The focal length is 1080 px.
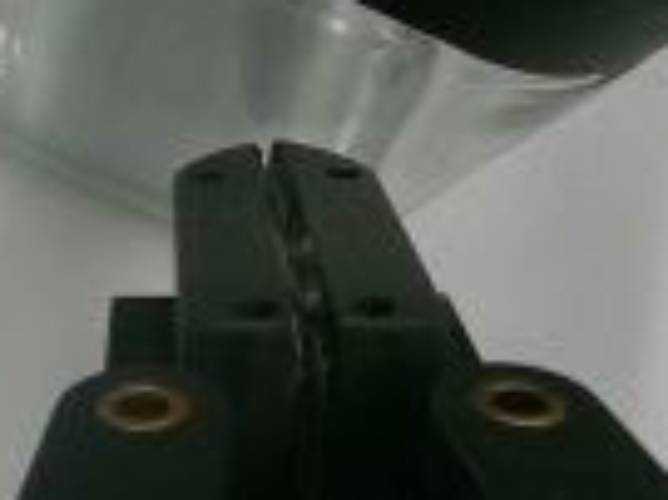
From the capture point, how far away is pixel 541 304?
156 millimetres

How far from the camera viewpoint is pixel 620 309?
0.527 feet

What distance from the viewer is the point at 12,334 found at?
5.09 inches

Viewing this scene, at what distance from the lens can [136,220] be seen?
0.136 metres
